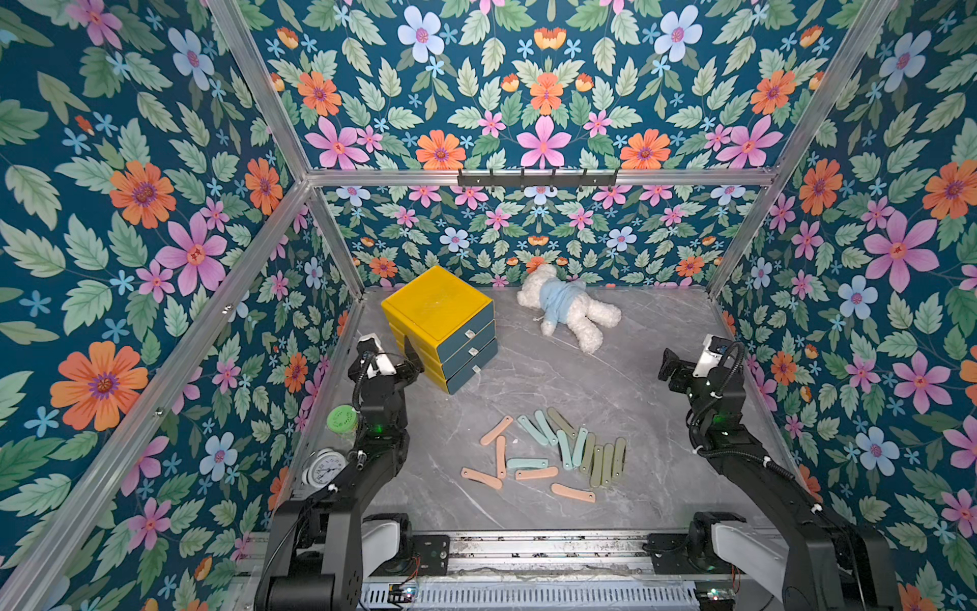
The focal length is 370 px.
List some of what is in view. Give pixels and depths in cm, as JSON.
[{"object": "black hook rail", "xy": [491, 180], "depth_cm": 93.6}, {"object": "pink knife", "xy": [520, 474], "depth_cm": 85.1}, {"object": "pink knife", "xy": [586, 497], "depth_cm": 82.5}, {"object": "mint knife centre upright", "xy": [567, 460], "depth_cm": 86.8}, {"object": "green lidded small jar", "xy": [339, 420], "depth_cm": 88.5}, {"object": "pink knife", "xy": [470, 474], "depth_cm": 85.3}]
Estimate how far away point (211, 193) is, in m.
0.689
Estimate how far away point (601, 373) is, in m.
1.028
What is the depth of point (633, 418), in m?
0.944
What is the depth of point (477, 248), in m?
1.136
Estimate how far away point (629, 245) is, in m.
1.138
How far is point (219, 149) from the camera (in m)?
0.706
